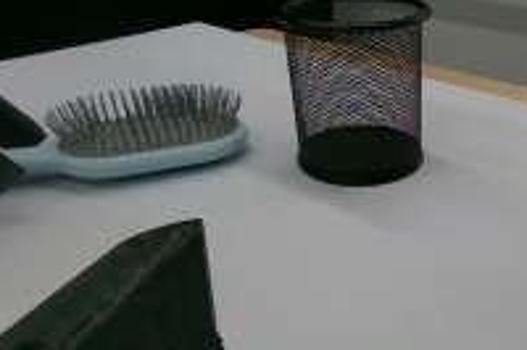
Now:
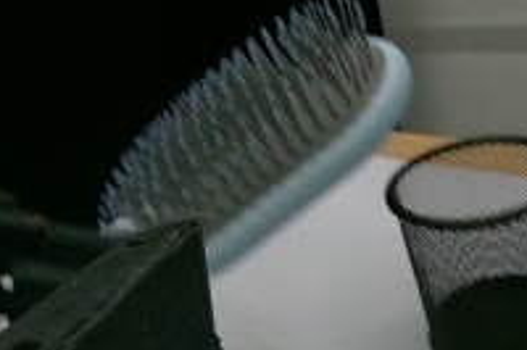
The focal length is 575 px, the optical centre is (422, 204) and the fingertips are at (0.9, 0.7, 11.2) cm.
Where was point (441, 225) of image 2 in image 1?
[315, 30]
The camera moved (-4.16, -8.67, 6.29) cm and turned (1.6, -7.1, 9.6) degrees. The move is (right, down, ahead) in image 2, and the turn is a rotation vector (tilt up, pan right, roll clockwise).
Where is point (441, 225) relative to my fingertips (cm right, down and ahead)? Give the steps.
Same point in image 1: (315, 30)
Lens distortion: small
With the camera's turn undone = (315, 30) rotated by (-1.6, 7.1, -9.6) degrees = (362, 64)
Shift in y = 64 - 225 = -161 px
Pixels from centre = 64 - 204 = -140 px
Depth = (focal length × move down - pixels from centre × move ahead) / shift = (575 × (-8.67) - (-140) × 6.29) / (-161) = (-4985.25 - (-880.6)) / (-161) = -4104.65 / (-161) = 25.5 cm
Right of the camera = (x - centre x) × depth / focal length = (441 - 422) × 25.5 / 575 = 0.8 cm
Down from the camera = (y - centre y) × depth / focal length = (225 - 204) × 25.5 / 575 = 0.9 cm
From the fingertips = (right, down, depth) - fingertips = (0.8, 0.9, 25.5) - (0.9, 0.7, 11.2) = (-0.1, 0.2, 14.3) cm
If I closed now, would that point be between the fingertips? no
